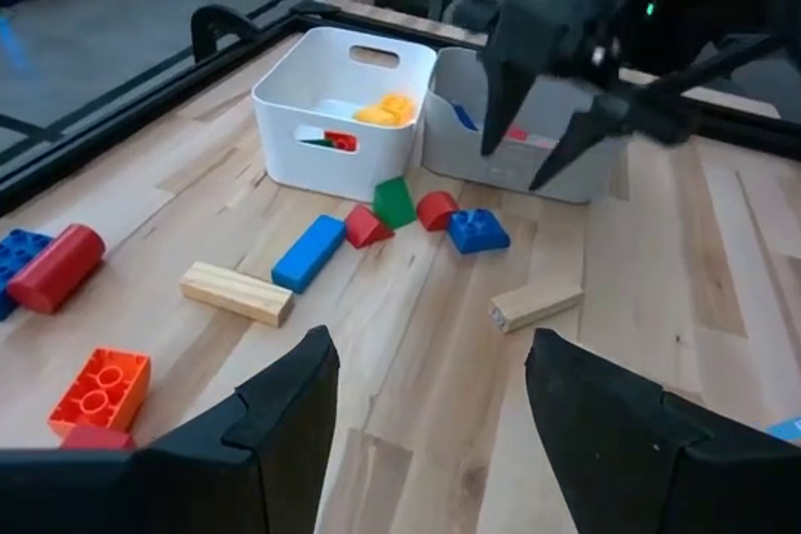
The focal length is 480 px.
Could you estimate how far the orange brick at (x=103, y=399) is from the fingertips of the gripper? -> 9.1 inches
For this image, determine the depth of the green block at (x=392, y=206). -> 16.4 inches
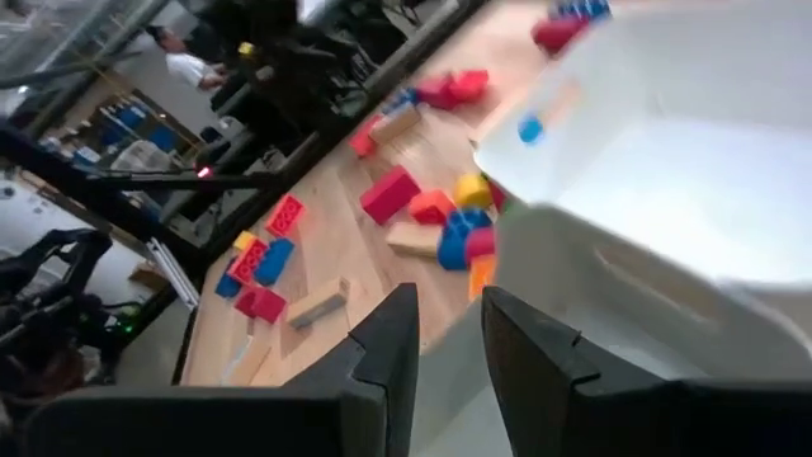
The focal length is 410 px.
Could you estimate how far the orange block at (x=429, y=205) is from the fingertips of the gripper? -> 10.3 inches
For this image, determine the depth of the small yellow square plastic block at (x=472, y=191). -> 13.6 inches
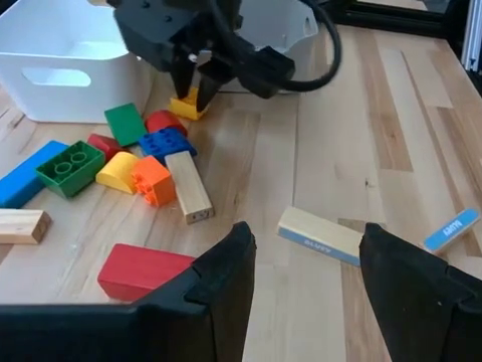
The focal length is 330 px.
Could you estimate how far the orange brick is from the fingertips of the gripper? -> 8.1 inches
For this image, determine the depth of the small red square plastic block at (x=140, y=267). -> 8.8 inches
